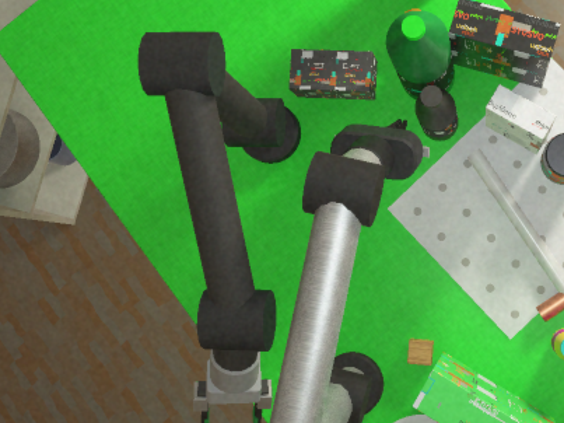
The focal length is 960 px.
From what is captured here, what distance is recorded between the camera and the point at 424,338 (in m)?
1.505

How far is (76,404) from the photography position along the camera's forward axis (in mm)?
2604

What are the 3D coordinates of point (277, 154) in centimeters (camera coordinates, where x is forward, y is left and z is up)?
(153.9, 0.6, 9.1)

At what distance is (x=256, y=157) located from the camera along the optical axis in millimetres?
1547

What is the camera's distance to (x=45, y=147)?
2.389 m

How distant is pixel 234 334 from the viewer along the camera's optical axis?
1173 mm

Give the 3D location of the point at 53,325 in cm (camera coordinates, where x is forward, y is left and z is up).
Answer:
(263.3, 60.1, -30.1)

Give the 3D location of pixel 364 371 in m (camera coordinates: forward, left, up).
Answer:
(1.486, -0.128, -0.247)

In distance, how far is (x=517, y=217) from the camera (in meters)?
1.459

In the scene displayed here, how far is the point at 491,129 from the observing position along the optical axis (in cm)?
150.0

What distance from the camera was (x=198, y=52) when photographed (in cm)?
108.3

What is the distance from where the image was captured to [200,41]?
108.8 cm
